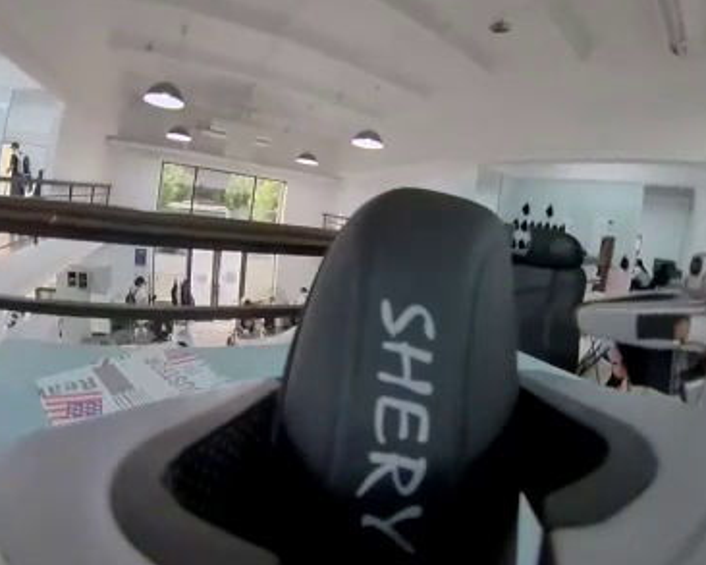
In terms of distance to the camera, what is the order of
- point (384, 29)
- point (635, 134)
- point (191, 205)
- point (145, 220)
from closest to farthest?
point (145, 220) → point (635, 134) → point (384, 29) → point (191, 205)

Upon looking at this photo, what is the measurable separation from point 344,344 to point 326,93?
5566 millimetres

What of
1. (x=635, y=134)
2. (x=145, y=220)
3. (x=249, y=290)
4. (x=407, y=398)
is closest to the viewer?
(x=407, y=398)

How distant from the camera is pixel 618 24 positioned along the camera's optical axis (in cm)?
150.8

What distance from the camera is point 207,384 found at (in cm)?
42.1

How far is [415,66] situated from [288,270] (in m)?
4.859

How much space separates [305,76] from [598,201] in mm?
5303

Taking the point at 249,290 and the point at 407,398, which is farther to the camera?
the point at 249,290

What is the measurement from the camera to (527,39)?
92.83 inches

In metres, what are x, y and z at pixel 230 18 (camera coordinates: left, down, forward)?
(1.682, -3.260, 2.687)

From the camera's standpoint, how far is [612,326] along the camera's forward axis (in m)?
0.169

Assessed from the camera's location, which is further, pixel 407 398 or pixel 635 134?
pixel 635 134

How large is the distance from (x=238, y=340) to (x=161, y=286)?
2.702 m

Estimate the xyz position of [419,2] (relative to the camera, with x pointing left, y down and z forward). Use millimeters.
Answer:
(-676, -3110, 2299)

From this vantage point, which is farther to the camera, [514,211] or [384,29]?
[514,211]

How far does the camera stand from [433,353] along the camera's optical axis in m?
0.079

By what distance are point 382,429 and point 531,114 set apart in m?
4.276

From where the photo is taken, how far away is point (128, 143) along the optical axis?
4591 millimetres

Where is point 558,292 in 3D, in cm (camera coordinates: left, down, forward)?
(-90.3, 6.9, 111.6)

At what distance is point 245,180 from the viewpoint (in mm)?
5898

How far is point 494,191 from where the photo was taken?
4.494m

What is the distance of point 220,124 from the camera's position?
5.068 meters

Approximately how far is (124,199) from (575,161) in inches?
288.40
